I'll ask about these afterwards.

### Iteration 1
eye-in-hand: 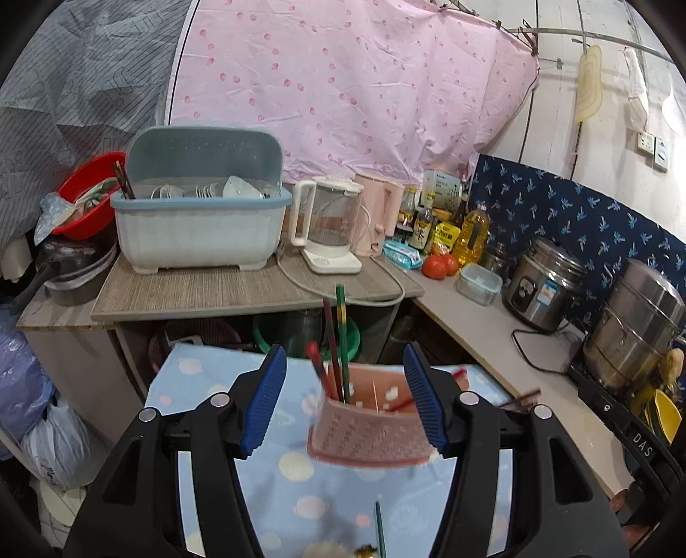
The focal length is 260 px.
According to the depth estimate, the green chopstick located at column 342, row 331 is 10.9 in from the camera.
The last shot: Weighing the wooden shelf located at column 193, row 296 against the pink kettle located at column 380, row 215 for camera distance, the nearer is the wooden shelf.

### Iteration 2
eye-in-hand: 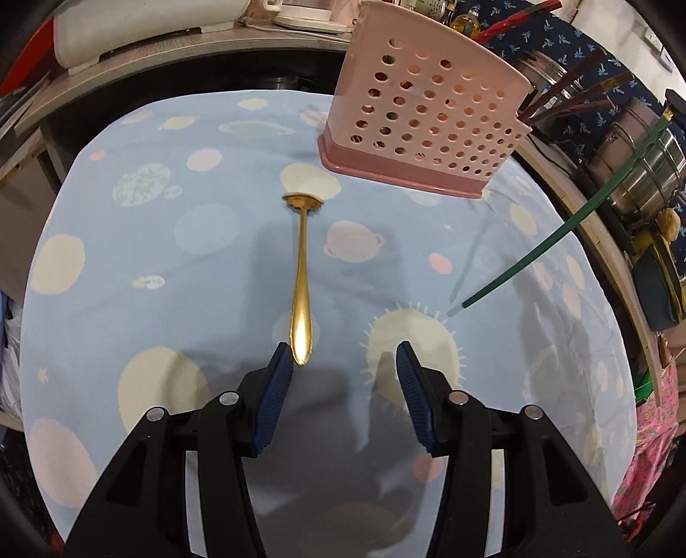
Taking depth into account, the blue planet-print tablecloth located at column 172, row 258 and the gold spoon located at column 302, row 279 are 3.1 in apart.
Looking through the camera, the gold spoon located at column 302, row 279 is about 5.7 in away.
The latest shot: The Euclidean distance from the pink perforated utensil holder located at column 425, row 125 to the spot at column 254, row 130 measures 6.0 in.
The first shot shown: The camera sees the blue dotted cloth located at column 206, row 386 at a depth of 14.0 in.
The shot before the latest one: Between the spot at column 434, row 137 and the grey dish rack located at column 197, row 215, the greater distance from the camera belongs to the spot at column 434, row 137.
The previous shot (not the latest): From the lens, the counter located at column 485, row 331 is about 24.6 in away.
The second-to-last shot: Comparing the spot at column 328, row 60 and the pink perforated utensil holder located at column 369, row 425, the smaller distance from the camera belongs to the pink perforated utensil holder located at column 369, row 425.
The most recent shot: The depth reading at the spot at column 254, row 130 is 8.3 in.
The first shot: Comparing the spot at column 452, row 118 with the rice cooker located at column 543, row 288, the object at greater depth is the spot at column 452, row 118.
